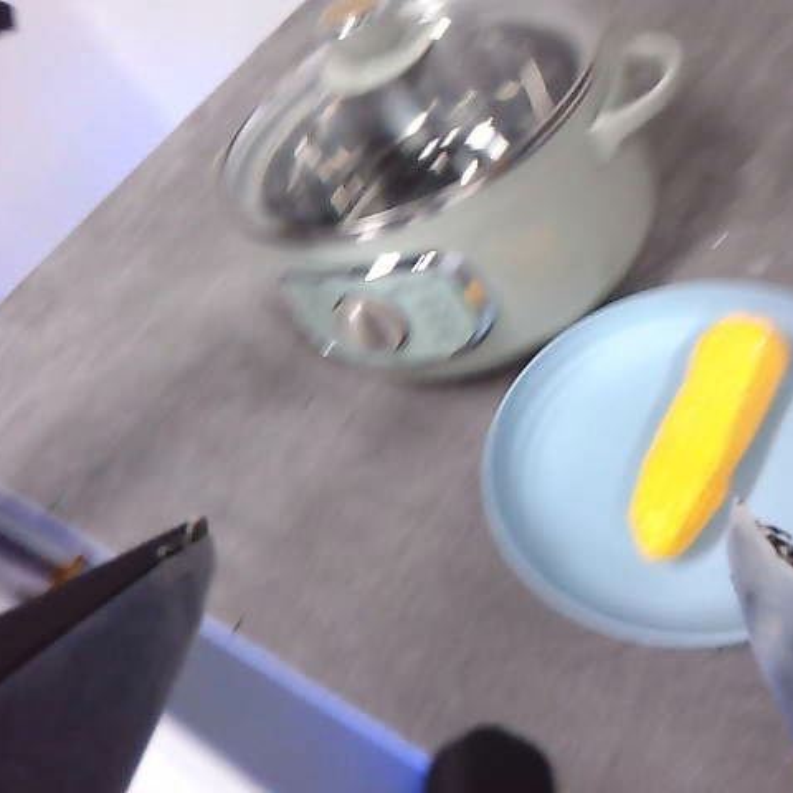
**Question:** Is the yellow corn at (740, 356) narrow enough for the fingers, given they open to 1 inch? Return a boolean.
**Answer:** False

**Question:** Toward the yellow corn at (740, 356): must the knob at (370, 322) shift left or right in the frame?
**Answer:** Right.

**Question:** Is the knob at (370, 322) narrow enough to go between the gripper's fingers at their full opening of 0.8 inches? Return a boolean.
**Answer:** False

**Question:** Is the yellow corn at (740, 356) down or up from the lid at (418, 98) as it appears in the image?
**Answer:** Down.

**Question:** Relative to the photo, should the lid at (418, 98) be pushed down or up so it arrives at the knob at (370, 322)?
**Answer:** Down.

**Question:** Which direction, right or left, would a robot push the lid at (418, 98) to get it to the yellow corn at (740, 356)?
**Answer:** Right.

